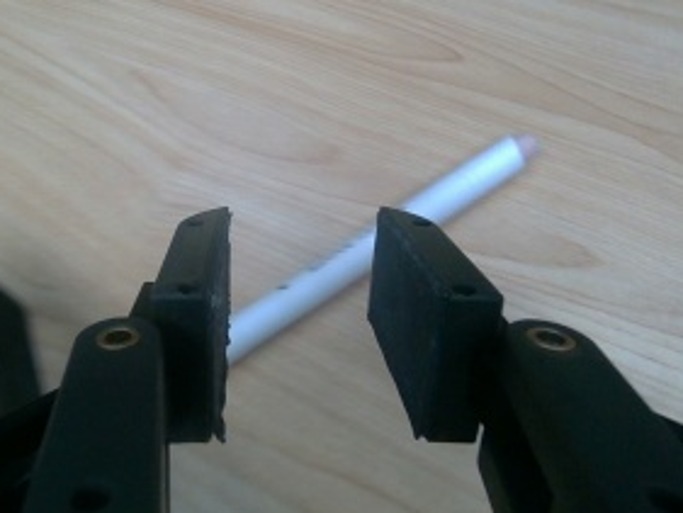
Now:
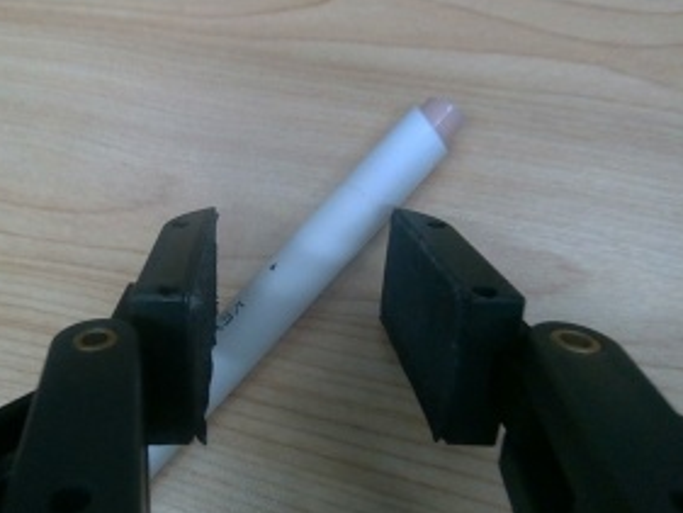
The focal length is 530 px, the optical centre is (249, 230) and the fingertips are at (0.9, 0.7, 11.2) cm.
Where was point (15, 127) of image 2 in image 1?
[232, 95]
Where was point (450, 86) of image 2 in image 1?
[534, 131]
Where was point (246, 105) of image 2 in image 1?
[393, 114]
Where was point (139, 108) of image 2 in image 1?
[319, 100]
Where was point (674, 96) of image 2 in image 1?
[680, 167]
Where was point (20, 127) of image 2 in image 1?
[235, 95]
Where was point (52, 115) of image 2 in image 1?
[258, 92]
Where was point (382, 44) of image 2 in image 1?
[493, 96]
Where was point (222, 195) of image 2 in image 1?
[368, 166]
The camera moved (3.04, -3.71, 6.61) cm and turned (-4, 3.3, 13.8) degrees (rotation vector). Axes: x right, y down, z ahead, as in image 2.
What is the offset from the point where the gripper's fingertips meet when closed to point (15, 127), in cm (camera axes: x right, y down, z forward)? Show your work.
Same point in image 1: (232, 95)
Lens distortion: small
Without the rotation = (232, 95) rotated by (4, -3.3, -13.8) degrees = (164, 66)
Shift in x = 164 - 15 = 149 px
Pixels from centre = 164 - 249 = -85 px
Depth = (focal length * move right - pixels from centre * move ahead) / shift = (530 * 3.04 - (-85) * 6.61) / 149 = (1611.2 - (-561.85)) / 149 = 2173.05 / 149 = 14.6 cm
Right of the camera = (x - centre x) * depth / focal length = (15 - 249) * 14.6 / 530 = -6.4 cm
Down from the camera = (y - centre y) * depth / focal length = (127 - 230) * 14.6 / 530 = -2.8 cm
Offset = (right, down, depth) - fingertips = (-6.4, -2.8, 14.6) - (0.9, 0.7, 11.2) = (-7.3, -3.5, 3.4) cm
Would closing now pinch that exact spot? no
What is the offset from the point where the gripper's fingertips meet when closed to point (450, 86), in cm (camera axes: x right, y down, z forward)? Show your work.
Same point in image 1: (534, 131)
Lens distortion: small
Without the rotation = (534, 131) rotated by (4, -3.3, -13.8) degrees = (466, 34)
Shift in y = 34 - 86 = -52 px
Pixels from centre = 34 - 230 = -196 px
Depth = (focal length * move down - pixels from centre * move ahead) / shift = (530 * (-3.71) - (-196) * 6.61) / (-52) = (-1966.3 - (-1295.56)) / (-52) = -670.74 / (-52) = 12.9 cm
Right of the camera = (x - centre x) * depth / focal length = (450 - 249) * 12.9 / 530 = 4.9 cm
Down from the camera = (y - centre y) * depth / focal length = (86 - 230) * 12.9 / 530 = -3.5 cm
Offset = (right, down, depth) - fingertips = (4.9, -3.5, 12.9) - (0.9, 0.7, 11.2) = (4.0, -4.2, 1.7) cm
Would closing now pinch that exact spot? no
